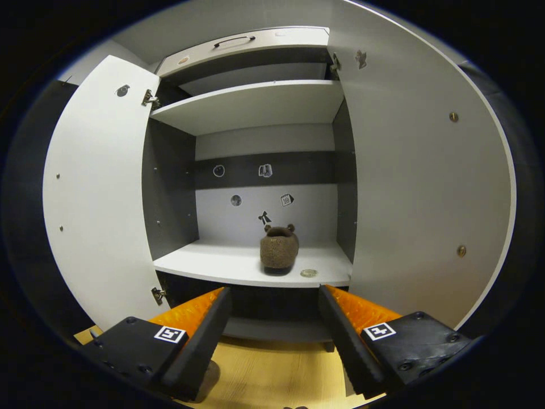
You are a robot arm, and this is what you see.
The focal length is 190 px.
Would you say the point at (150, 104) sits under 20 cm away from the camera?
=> No.
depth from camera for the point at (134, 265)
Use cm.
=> 30.3 cm.
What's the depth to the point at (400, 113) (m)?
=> 0.126 m.
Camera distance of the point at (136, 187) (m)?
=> 0.338 m.
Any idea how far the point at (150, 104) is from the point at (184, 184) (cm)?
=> 32.1 cm.
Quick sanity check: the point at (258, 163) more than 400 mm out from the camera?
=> Yes.
